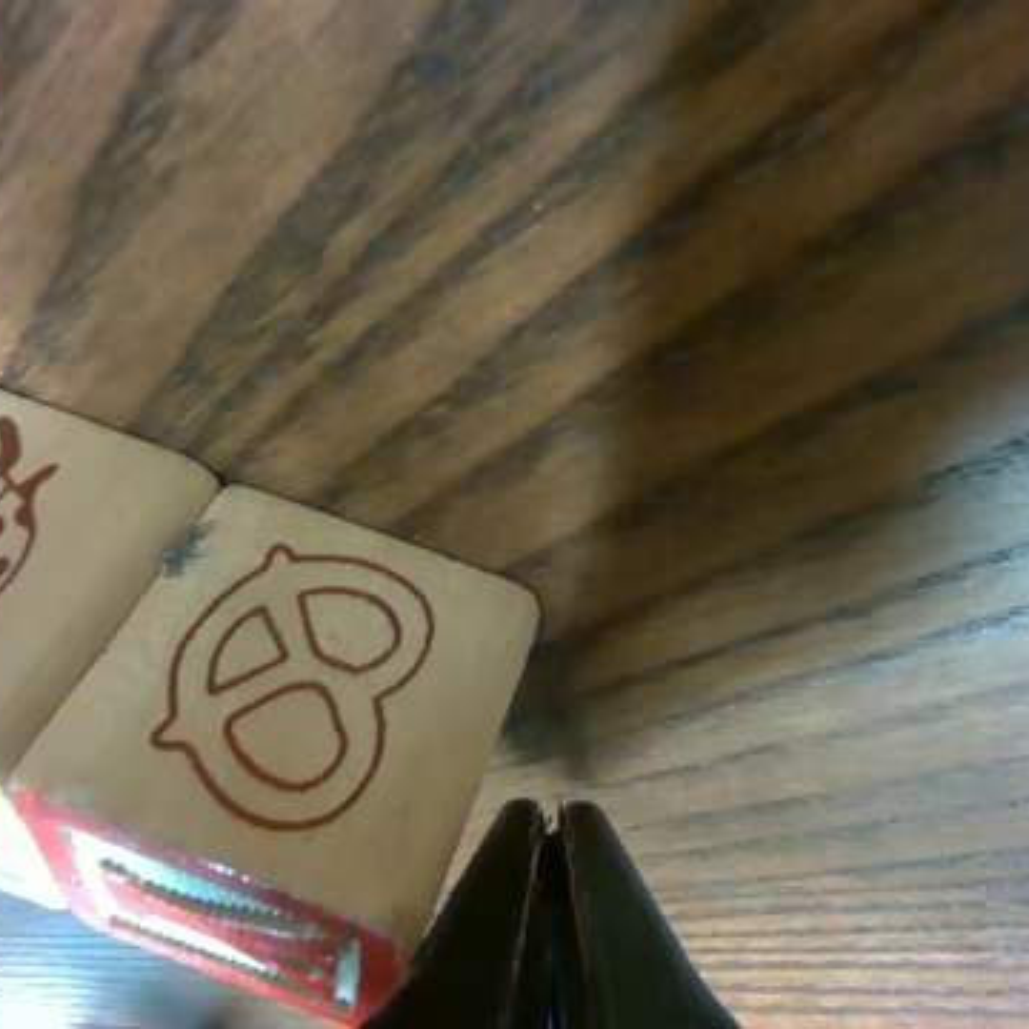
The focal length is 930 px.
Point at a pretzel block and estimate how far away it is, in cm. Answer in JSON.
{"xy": [250, 776], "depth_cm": 6.8}
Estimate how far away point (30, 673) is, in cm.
6.9
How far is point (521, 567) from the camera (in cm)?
7.8
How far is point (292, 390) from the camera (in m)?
0.071
